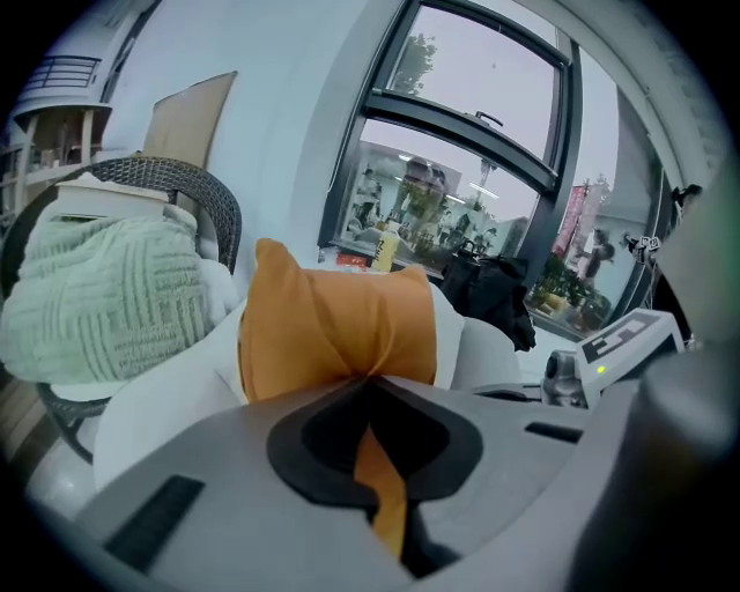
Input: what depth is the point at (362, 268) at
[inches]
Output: 23.9 in
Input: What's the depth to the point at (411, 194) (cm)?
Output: 68.6 cm
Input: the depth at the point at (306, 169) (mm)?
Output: 383 mm
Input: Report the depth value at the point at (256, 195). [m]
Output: 0.378 m
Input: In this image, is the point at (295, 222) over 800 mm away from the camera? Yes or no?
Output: No
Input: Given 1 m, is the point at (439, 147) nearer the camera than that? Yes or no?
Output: Yes
